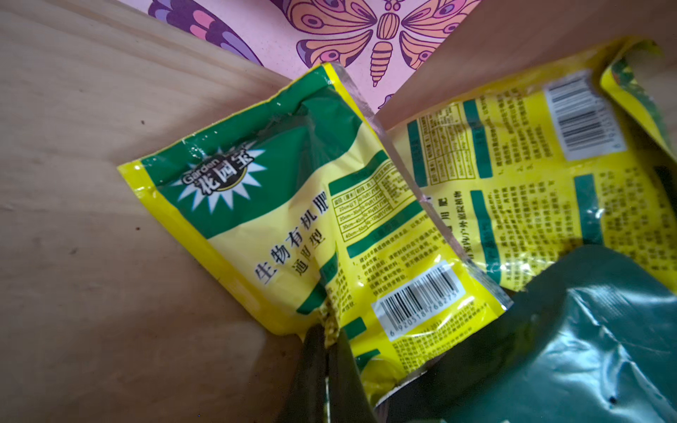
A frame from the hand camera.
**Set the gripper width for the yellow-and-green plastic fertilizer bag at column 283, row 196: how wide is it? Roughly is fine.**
about 8 cm

